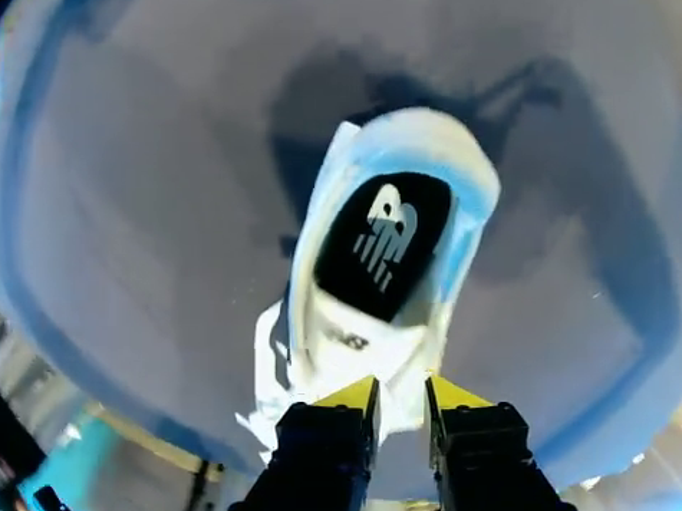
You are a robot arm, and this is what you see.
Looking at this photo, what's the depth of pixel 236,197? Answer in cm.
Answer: About 20.5 cm.
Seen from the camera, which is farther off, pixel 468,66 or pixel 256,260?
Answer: Pixel 256,260.
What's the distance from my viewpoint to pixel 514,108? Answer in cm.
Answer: About 17.3 cm.
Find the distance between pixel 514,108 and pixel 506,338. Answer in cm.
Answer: About 19.8 cm.
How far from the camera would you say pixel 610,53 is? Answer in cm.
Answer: About 14.0 cm.
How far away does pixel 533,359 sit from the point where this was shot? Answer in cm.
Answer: About 24.7 cm.
